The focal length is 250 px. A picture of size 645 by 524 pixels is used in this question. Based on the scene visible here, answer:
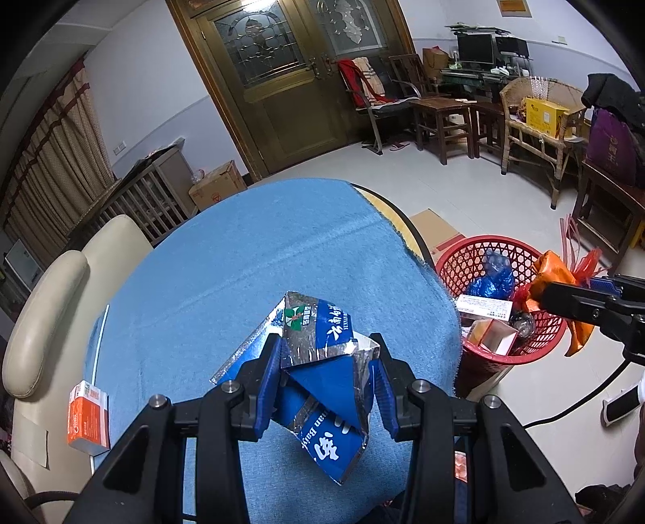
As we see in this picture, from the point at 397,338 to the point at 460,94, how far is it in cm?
283.8

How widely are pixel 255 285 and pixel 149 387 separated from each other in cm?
26.5

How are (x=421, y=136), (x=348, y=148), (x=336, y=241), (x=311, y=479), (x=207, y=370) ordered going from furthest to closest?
1. (x=348, y=148)
2. (x=421, y=136)
3. (x=336, y=241)
4. (x=207, y=370)
5. (x=311, y=479)

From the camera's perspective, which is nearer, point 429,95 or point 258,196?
point 258,196

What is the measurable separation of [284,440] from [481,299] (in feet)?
1.227

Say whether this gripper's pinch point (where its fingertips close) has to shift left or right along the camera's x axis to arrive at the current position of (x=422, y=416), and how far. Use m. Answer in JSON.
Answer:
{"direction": "right", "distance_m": 0.031}

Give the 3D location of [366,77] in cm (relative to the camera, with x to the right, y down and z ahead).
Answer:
(43.6, -193.1, 181.2)

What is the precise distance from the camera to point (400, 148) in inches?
80.24

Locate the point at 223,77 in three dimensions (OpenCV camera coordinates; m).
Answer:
(-0.959, -1.932, 1.689)

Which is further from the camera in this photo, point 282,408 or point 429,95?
point 429,95

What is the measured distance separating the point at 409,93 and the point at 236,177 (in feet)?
6.497

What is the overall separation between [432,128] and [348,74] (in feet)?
3.327

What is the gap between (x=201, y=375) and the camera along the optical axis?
303mm

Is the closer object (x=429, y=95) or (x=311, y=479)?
(x=311, y=479)

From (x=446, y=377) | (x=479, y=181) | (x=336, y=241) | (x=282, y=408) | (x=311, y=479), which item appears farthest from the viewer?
(x=479, y=181)

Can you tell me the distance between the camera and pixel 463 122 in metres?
1.496

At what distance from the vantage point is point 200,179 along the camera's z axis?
211.5 cm

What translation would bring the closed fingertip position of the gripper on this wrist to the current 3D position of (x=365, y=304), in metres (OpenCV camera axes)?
(0.055, 0.000, 0.173)

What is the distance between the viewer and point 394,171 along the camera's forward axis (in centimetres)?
177.4

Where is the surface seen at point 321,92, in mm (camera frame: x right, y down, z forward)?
(0, -1879, 2034)

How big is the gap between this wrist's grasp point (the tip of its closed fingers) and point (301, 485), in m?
0.176

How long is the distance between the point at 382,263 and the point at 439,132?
5.699 feet

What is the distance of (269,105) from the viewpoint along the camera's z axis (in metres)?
2.030

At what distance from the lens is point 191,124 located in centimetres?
189.3

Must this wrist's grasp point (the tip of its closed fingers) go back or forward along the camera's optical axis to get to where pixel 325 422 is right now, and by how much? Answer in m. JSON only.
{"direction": "back", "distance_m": 0.033}

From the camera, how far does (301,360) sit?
0.356 ft

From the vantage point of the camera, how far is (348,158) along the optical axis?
2.213 meters
